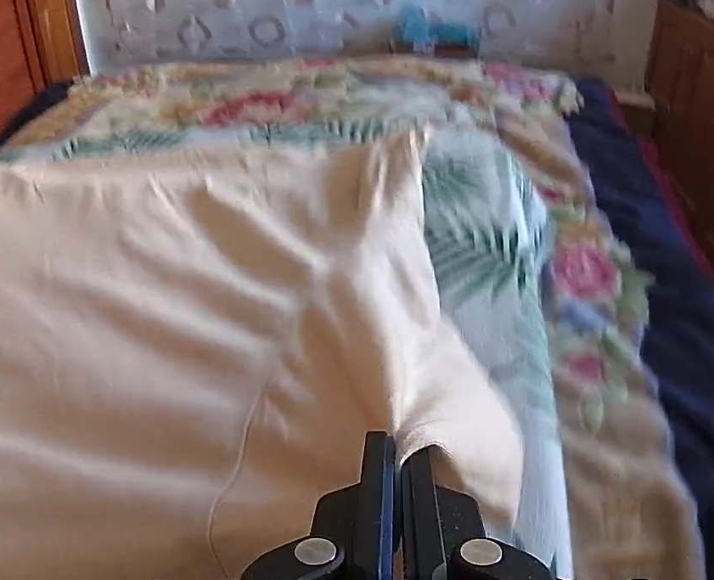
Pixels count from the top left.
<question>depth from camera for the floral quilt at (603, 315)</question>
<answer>65.4 centimetres.</answer>
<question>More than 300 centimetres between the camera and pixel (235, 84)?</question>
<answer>No</answer>
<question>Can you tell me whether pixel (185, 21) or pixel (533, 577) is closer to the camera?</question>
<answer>Pixel (533, 577) is the nearer one.</answer>
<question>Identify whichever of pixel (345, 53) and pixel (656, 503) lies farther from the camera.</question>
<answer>That's pixel (345, 53).</answer>
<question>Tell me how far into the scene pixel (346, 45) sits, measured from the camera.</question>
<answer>Around 197.4 centimetres.</answer>
